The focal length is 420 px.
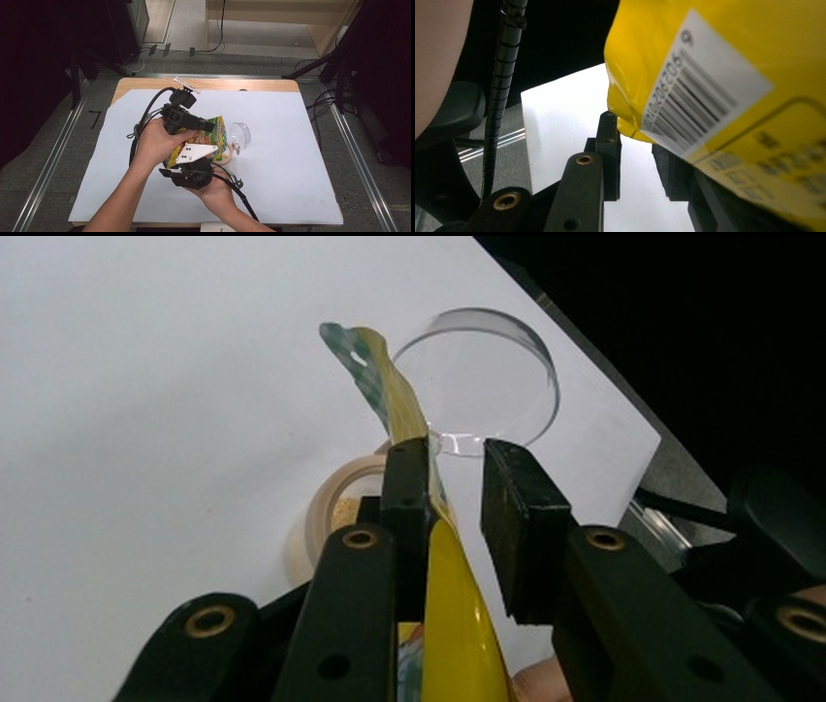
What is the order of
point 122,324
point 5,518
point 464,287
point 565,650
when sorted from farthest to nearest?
point 464,287, point 122,324, point 5,518, point 565,650

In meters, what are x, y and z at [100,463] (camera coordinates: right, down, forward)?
(-0.189, -0.003, 0.253)

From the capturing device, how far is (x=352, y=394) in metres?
0.337

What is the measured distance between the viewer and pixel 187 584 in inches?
9.89

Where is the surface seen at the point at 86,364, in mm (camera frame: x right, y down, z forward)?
(-208, -67, 268)

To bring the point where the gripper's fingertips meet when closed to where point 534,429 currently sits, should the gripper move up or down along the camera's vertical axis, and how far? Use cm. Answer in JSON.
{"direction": "up", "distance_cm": 2.1}

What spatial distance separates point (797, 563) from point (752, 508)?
0.053 metres

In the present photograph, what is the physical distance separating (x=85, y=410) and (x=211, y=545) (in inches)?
4.51

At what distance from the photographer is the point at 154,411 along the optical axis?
27.5 centimetres

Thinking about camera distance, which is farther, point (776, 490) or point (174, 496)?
point (776, 490)

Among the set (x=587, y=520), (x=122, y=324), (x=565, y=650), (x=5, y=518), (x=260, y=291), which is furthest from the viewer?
(x=587, y=520)

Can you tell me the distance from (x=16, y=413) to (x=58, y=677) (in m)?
0.151

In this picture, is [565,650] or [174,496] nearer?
[565,650]

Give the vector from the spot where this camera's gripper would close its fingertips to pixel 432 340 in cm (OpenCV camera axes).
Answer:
(-0.2, -5.6, 6.4)

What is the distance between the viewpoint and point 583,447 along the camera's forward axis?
0.421 metres

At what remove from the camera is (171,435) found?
27.4cm

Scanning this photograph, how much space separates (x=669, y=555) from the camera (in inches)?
52.61

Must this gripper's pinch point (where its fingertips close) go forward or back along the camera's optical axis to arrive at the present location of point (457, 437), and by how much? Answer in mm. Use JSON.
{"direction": "forward", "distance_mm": 104}

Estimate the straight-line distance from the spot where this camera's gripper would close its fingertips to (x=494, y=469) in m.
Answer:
0.014

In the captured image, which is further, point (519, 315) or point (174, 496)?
point (519, 315)

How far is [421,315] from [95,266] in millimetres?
249

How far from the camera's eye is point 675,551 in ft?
4.429

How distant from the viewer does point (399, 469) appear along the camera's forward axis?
0.097 metres

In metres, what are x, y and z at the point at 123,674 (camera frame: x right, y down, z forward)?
(-0.156, 0.111, 0.226)

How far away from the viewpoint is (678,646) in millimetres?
53

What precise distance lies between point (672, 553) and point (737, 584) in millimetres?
1116

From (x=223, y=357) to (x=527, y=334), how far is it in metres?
0.230
